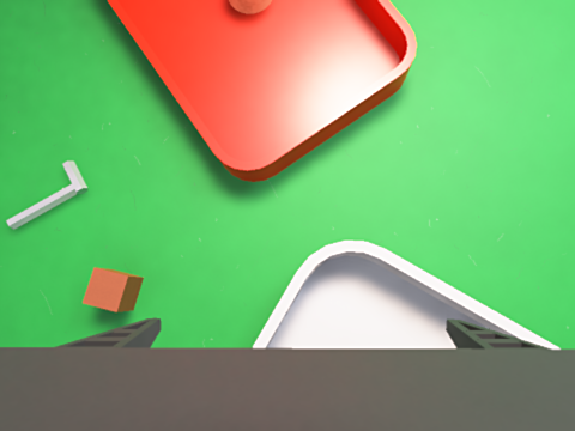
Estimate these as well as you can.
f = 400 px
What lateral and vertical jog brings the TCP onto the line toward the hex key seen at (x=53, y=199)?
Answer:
Relative to where the gripper currently aims, the hex key seen at (x=53, y=199) lies 0.172 metres to the left and 0.030 metres up.
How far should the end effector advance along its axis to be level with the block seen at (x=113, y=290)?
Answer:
Along the tool axis, the block seen at (x=113, y=290) sits beyond the tool tip by 0.102 metres.
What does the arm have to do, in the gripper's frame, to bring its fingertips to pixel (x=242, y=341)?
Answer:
Along the gripper's own axes, pixel (x=242, y=341) is offset from the fingertips by 0.041 metres to the left, 0.061 metres down and 0.110 metres forward.
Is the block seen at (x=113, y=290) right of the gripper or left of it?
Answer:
The lateral correction needed for the block seen at (x=113, y=290) is to the left.
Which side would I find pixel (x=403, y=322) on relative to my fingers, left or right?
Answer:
To grasp pixel (x=403, y=322), the jaws have to slide right.
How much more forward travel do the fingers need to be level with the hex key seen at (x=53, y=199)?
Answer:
Measured along the approach axis, the fingertips are short of the hex key seen at (x=53, y=199) by 0.139 metres.
